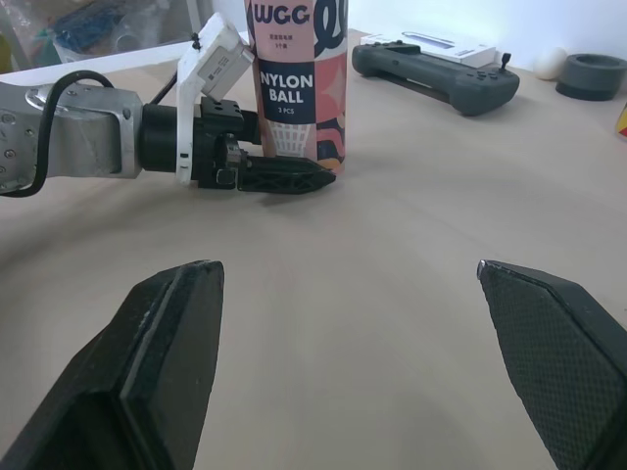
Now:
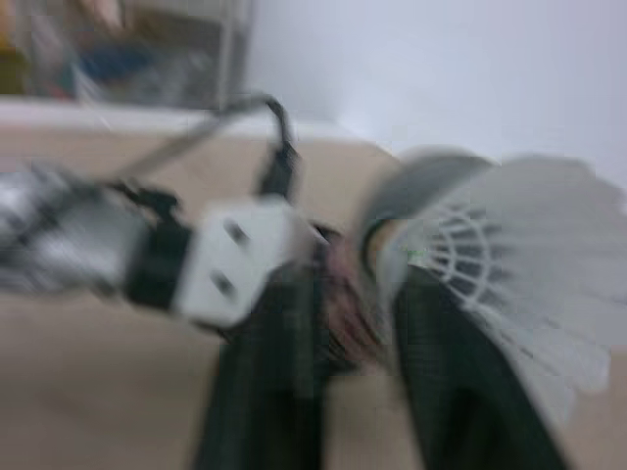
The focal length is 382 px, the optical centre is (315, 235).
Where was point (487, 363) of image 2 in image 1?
on the gripper
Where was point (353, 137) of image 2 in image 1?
hidden
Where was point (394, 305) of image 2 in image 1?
on the gripper
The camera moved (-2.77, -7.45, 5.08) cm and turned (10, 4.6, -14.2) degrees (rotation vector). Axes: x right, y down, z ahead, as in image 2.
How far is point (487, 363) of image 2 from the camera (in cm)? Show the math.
In image 1: it moves with the camera, so can't triangulate
Estimated depth ≈ 6.5 cm
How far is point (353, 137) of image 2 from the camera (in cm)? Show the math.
In image 1: hidden, so can't triangulate
Estimated depth ≈ 81.8 cm
